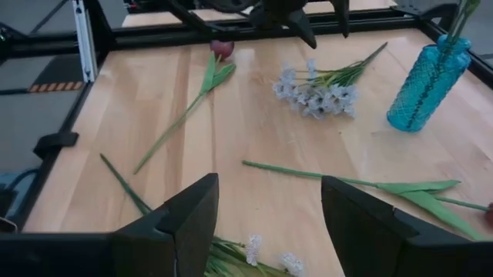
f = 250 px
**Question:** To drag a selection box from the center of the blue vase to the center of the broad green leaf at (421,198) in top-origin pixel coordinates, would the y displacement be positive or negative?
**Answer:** Positive

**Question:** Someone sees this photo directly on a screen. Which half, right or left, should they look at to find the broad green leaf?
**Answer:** Right

